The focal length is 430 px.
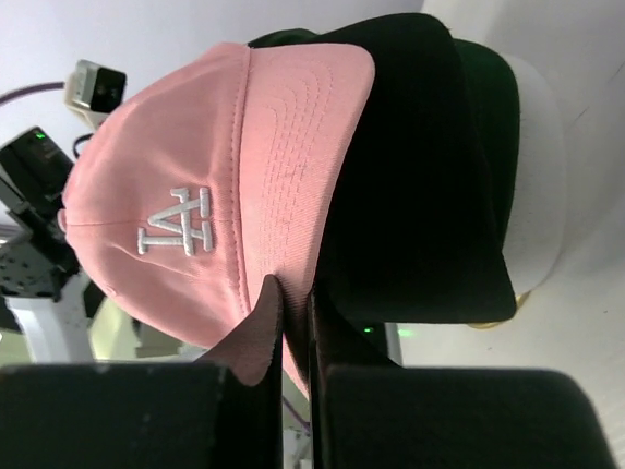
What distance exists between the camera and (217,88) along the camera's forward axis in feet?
0.600

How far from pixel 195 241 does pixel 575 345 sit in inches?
7.24

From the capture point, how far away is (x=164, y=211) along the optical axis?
19.3 cm

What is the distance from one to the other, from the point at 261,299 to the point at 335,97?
0.076 metres

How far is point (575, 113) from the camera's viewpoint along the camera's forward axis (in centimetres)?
21.6

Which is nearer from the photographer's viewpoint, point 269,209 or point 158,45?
point 269,209

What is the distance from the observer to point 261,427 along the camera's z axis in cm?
5.5

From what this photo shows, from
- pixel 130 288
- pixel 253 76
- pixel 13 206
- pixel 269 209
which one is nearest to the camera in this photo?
pixel 269 209

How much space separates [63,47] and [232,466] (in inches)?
26.29

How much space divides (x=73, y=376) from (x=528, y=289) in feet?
0.825

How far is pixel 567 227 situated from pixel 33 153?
0.433m

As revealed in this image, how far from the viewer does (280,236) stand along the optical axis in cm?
14.2

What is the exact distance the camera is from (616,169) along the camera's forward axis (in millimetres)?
188

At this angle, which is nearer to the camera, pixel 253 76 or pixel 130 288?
pixel 253 76

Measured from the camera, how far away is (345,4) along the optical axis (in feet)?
1.699

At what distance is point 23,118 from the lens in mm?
653

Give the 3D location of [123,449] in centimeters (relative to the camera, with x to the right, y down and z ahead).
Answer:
(-1.4, 1.6, 3.1)

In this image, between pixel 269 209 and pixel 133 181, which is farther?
pixel 133 181

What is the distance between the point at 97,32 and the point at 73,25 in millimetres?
30

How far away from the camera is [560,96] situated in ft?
0.748

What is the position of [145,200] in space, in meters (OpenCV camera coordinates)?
(-0.078, -0.016, 0.197)

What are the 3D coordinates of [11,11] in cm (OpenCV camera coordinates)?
(-37.7, -27.9, 51.8)

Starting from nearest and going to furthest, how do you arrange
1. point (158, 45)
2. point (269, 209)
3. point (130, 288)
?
point (269, 209) → point (130, 288) → point (158, 45)
